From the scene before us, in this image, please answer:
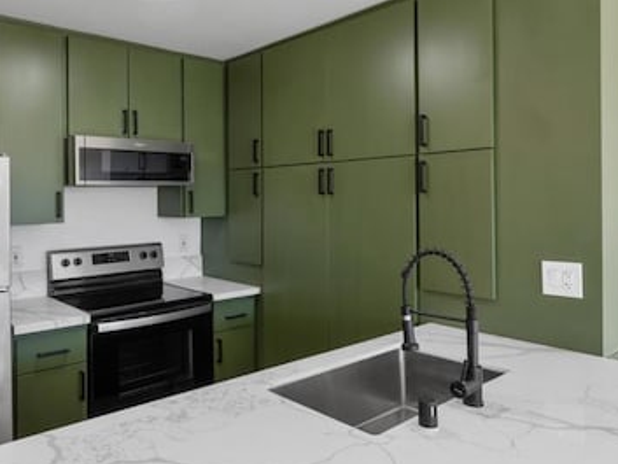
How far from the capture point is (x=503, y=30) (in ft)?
6.99

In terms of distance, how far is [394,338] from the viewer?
80.0 inches

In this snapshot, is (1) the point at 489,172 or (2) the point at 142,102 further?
(2) the point at 142,102

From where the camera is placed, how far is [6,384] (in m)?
1.97

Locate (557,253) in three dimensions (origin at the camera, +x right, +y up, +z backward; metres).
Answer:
(0.84, -0.07, -2.04)

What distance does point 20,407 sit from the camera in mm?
2147

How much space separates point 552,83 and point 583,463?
1333 millimetres

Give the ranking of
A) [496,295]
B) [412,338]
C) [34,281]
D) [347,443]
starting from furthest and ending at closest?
[34,281] → [496,295] → [412,338] → [347,443]

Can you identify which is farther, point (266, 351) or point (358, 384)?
point (266, 351)

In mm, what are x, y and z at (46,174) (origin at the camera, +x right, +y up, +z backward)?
(-1320, 291, -2541)

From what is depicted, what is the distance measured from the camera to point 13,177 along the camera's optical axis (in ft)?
7.95

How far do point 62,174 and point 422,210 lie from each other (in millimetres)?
1756

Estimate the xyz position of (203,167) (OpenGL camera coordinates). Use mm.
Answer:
(-653, 397, -3252)

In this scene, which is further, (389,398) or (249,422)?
(389,398)

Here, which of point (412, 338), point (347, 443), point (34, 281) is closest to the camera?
point (347, 443)

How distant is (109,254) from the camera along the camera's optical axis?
3045mm

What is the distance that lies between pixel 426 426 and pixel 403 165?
1399mm

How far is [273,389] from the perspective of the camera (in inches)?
60.1

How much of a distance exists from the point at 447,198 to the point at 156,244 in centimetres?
184

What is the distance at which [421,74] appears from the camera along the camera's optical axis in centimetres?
238

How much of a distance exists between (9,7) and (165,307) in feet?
5.21

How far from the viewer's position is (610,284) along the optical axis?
1.99m

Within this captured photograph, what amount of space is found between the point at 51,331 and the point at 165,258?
1208 mm
